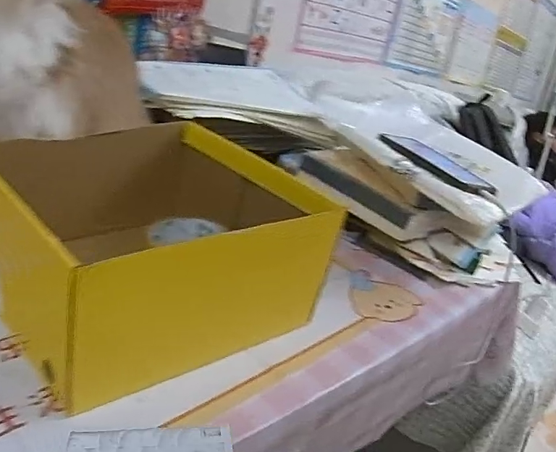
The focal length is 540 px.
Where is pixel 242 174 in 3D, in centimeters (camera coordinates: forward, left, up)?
(50.5, 3.2, 4.9)

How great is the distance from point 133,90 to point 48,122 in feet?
0.415

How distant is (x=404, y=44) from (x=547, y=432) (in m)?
1.462

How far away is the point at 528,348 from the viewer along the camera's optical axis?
90.8cm

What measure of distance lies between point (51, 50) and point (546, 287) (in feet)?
5.259

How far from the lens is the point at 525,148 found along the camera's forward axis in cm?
251.8

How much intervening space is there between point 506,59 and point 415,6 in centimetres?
110.6

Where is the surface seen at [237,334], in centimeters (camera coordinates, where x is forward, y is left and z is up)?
(40.4, 3.1, -8.2)

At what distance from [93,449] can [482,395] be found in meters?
0.850

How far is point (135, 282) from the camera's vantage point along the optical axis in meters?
0.301

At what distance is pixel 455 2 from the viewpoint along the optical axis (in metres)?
2.052

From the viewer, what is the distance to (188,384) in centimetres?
37.3

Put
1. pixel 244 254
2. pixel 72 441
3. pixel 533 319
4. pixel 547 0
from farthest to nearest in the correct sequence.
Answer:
pixel 547 0, pixel 533 319, pixel 244 254, pixel 72 441

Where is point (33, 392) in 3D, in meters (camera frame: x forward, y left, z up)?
(0.324, 0.164, -0.109)

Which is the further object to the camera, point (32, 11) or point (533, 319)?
point (533, 319)

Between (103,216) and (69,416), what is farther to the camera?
(103,216)

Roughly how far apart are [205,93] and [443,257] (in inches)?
15.11

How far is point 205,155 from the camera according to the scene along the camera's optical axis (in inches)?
21.17

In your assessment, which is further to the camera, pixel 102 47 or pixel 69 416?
pixel 102 47

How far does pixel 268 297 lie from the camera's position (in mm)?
411

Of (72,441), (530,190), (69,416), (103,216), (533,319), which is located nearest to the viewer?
(72,441)

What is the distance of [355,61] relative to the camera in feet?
5.787

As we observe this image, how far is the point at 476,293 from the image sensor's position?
65.2cm
